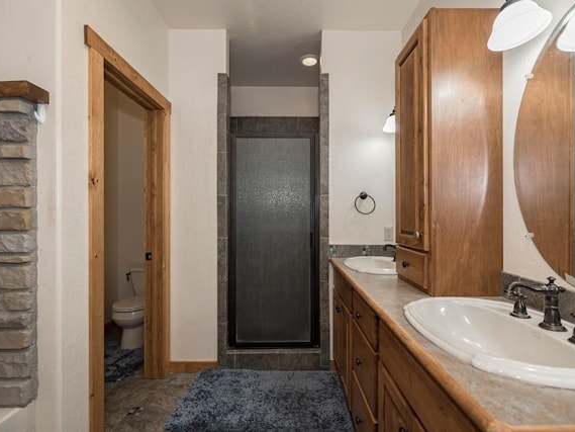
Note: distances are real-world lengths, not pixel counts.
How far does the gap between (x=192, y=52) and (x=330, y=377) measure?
283 centimetres

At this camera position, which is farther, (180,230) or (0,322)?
(180,230)

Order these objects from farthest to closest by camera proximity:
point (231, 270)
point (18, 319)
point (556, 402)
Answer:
1. point (231, 270)
2. point (18, 319)
3. point (556, 402)

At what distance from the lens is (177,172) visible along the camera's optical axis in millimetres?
2548

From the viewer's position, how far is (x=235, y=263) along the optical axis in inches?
104

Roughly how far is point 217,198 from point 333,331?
140 centimetres

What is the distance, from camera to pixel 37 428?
1.30 meters

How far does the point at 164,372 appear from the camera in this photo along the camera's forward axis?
2.44 metres

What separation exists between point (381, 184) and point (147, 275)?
200 cm

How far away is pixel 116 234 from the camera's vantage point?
3512mm

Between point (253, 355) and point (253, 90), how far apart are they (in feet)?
9.40

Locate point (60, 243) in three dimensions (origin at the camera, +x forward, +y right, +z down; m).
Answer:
(1.31, -0.94, 0.11)

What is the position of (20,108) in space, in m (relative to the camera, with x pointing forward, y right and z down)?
(1.22, -1.03, -0.41)

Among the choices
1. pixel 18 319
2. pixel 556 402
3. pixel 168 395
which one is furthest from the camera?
pixel 168 395

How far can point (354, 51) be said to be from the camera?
258cm

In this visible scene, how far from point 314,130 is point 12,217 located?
2.88 metres

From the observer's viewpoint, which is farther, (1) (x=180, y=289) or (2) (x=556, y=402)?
(1) (x=180, y=289)

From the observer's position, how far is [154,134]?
2412 mm

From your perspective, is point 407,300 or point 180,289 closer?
point 407,300

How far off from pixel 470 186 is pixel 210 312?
2.07 meters

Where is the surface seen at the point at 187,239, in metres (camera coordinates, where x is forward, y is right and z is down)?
(2.55, -0.81, 0.19)

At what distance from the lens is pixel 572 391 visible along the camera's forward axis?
0.61 m

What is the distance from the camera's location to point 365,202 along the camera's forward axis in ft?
8.41
